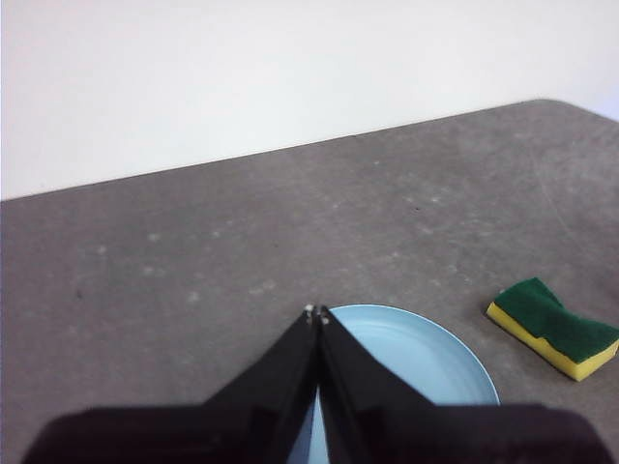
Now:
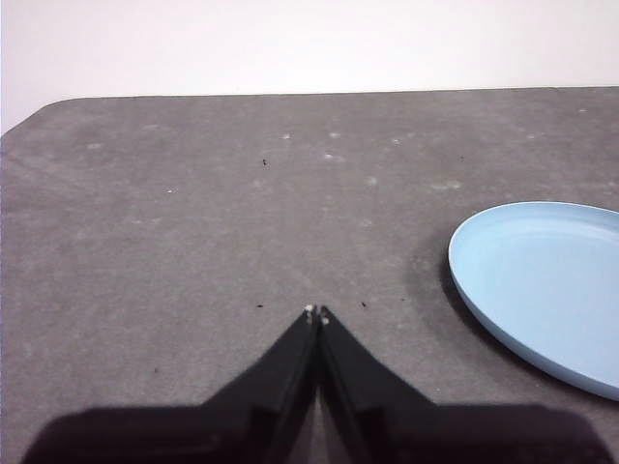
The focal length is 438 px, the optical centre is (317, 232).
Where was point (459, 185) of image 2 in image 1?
[274, 284]
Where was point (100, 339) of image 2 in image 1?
out of view
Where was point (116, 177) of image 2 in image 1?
out of view
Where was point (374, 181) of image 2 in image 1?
[196, 297]
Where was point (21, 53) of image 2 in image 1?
out of view
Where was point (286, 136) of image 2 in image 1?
[102, 249]
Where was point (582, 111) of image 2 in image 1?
[377, 164]
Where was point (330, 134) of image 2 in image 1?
[149, 237]
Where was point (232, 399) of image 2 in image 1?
on the gripper
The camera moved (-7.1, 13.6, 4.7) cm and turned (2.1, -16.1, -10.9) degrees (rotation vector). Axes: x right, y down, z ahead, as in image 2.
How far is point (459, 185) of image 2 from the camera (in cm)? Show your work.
Same point in image 1: (274, 284)
Lens distortion: small
Without the rotation = (274, 284) rotated by (-2.1, 16.1, 10.9) degrees = (387, 304)
Shift in y = 304 − 185 = 119 px
Pixels from centre = 304 − 232 = 72 px
Depth = (focal length × move down − pixels from centre × move ahead) / shift = (438 × 13.6 − 72 × 4.7) / 119 = (5956.8 − 338.4) / 119 = 5618.4 / 119 = 47.2 cm
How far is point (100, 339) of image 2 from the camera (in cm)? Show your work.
Same point in image 1: out of view, so can't triangulate
Depth by eye ≈ 28.2 cm
